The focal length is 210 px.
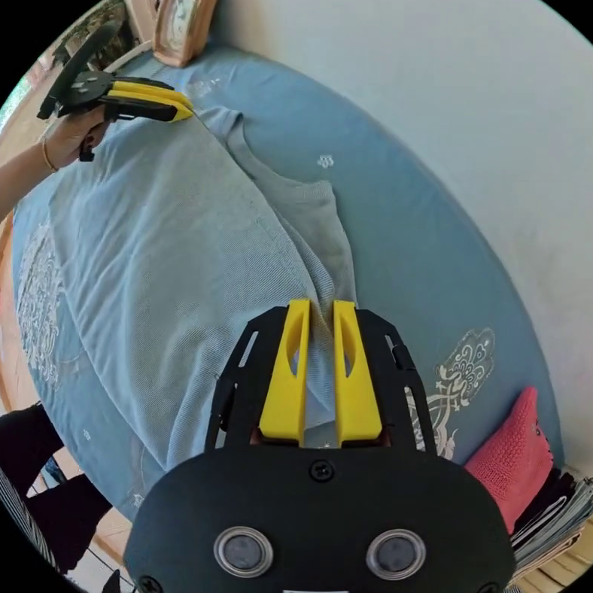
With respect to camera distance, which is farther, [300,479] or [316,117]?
[316,117]

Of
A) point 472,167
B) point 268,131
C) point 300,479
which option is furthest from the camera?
point 268,131

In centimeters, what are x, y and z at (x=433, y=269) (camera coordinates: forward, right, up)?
(29.2, 22.0, 4.7)

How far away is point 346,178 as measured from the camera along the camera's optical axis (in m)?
0.30

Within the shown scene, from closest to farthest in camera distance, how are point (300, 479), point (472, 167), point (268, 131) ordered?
point (300, 479) < point (472, 167) < point (268, 131)

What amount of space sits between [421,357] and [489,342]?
0.537 ft

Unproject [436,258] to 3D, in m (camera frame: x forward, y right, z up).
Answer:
(0.293, 0.226, 0.066)

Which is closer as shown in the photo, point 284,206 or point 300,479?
point 300,479

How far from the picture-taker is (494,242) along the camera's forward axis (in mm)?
283

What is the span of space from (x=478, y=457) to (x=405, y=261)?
45.6cm

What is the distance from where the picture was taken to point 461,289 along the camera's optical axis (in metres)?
0.29

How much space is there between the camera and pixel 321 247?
286mm

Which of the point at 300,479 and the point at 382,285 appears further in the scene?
the point at 382,285

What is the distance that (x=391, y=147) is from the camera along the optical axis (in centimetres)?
30.9

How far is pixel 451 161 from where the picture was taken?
25.7 centimetres

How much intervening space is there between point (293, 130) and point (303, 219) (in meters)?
0.19

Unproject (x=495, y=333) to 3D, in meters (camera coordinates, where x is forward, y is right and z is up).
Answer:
(0.281, 0.377, -0.067)

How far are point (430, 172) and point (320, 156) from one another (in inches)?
8.19

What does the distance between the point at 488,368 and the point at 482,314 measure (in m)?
0.11

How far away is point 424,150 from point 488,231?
0.650 ft

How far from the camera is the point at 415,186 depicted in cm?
30.2

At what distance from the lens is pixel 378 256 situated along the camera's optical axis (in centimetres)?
29.6

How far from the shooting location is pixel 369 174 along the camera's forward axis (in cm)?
30.5
